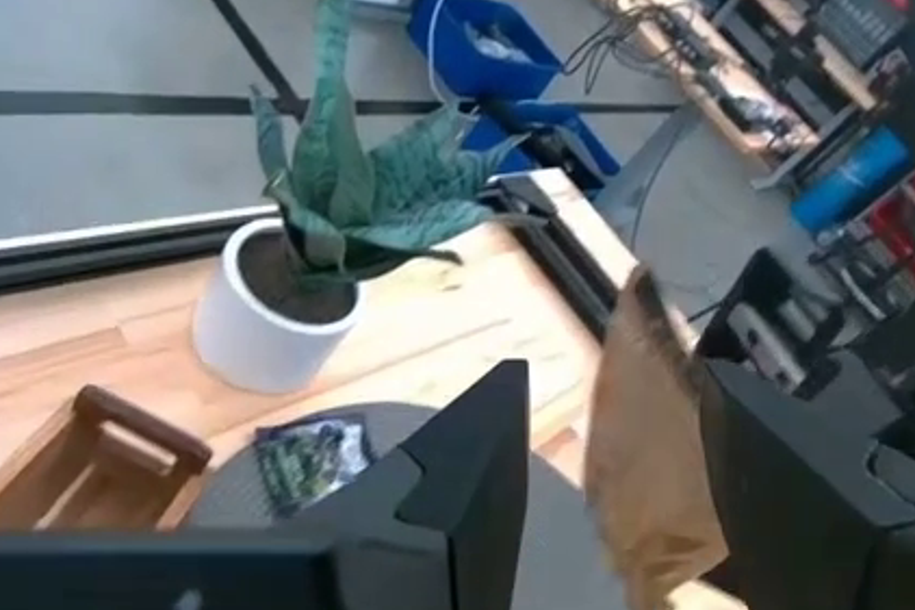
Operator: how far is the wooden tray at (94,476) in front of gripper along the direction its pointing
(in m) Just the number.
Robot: 0.206
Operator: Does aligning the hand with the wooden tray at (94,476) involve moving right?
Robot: no
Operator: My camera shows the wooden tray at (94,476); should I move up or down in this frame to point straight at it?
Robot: down
